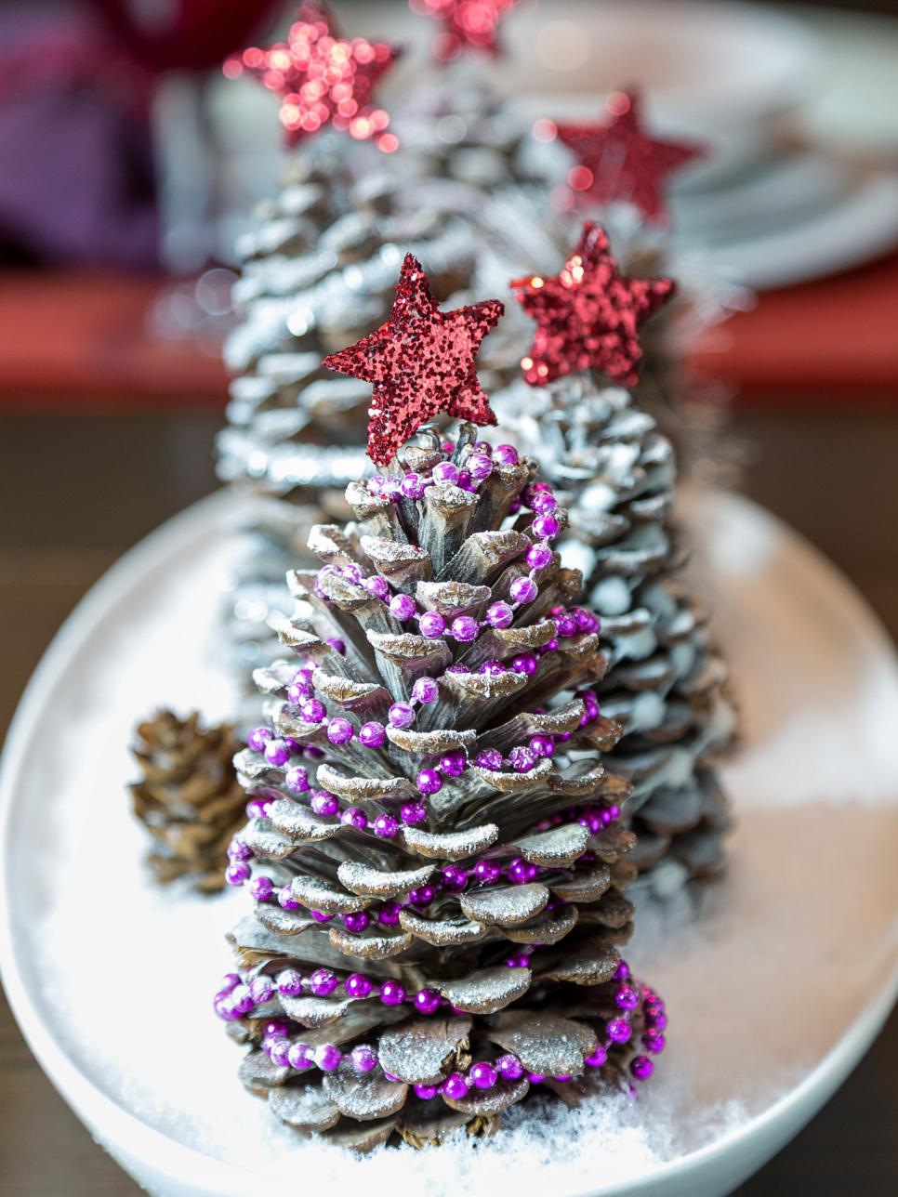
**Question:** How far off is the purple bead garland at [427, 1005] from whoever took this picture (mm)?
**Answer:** ~329 mm

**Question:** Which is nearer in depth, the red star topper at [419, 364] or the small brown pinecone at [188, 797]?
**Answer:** The red star topper

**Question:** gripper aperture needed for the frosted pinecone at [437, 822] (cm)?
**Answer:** ~5.7 cm

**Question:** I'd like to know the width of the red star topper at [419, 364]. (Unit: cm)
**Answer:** ~2.6 cm

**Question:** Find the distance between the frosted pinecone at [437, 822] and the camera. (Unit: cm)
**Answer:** ~33.0 cm

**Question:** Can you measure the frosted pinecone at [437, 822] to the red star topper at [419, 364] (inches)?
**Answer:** ~2.8 in

